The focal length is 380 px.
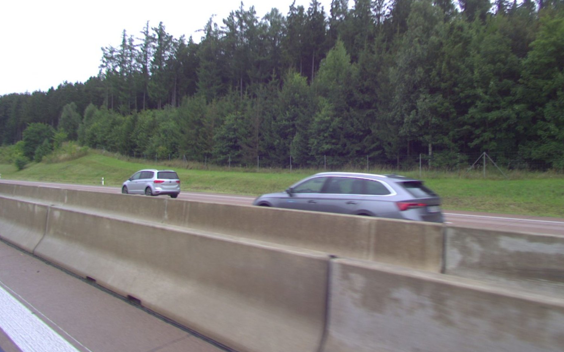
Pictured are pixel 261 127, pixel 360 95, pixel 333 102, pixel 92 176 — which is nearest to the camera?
pixel 360 95

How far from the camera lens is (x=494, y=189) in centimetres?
2354

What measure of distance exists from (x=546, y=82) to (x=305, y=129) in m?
23.4

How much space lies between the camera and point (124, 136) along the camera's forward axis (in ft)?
257

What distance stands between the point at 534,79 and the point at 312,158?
2239cm

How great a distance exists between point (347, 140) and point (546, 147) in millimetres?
18125

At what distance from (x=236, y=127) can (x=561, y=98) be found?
1477 inches

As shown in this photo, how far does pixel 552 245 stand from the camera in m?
3.59

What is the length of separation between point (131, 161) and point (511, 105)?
2469 inches

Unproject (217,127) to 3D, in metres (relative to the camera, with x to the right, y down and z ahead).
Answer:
(-9.77, -7.25, 57.72)

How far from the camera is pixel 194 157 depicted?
58359mm

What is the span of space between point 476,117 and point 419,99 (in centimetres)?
573

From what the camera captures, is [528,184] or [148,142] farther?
[148,142]

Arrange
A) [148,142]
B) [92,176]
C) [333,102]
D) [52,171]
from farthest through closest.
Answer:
[52,171] → [148,142] → [92,176] → [333,102]

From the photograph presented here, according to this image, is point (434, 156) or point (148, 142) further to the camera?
point (148, 142)

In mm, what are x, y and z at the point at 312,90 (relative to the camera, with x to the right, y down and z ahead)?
(3719, -10269, 46447)

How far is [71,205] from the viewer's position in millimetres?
11844

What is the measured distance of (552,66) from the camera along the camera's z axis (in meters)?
28.5

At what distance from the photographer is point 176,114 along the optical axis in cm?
7769

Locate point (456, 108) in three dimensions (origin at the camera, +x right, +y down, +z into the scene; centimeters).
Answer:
(1518, -572, 3234)

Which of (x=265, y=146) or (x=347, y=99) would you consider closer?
(x=347, y=99)

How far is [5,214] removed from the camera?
8.54 meters

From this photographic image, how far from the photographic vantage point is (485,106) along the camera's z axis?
29.5 metres
